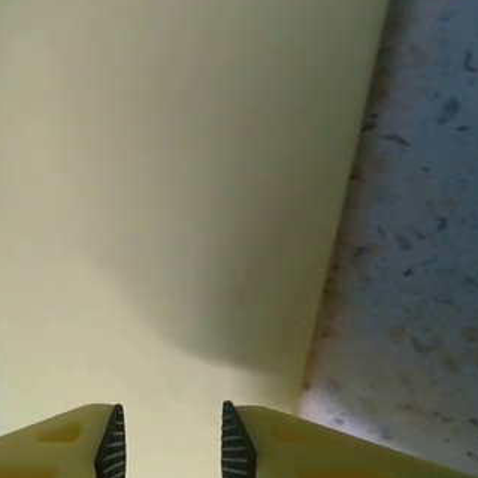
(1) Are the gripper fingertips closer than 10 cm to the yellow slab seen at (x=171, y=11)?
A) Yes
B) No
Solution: A
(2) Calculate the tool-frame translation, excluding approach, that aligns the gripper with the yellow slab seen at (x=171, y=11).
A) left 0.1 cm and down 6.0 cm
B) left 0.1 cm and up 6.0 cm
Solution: B
